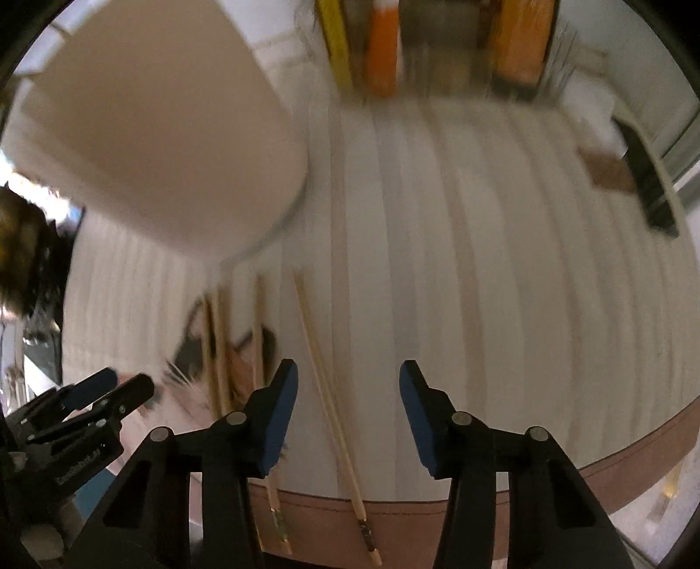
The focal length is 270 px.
Measured from the camera, the surface at 215,152 is 11.7cm away.
Measured from the camera, the table seen at 503,263 is 16.8cm away.
Measured from the camera, the surface at 453,335 is 16.8cm away.
Measured from the camera, the surface at 286,512 is 16.6cm away.
Measured from the camera, the surface at 191,233 is 15.3cm away.
Measured from the camera, the surface at 544,262 is 16.1cm away.
From the viewpoint of this photo, the surface at 323,257 is 19.7cm away.
The vector from the surface at 286,512 to the table seen at 503,263 has a length of 25.9cm.
